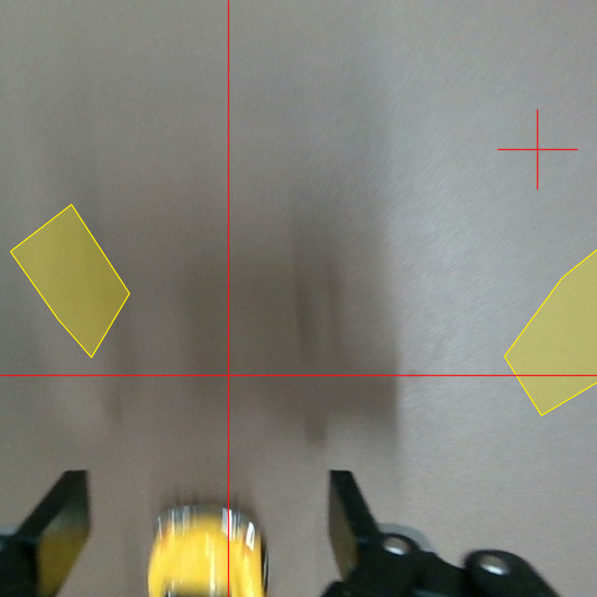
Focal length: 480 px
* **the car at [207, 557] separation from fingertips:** 4cm
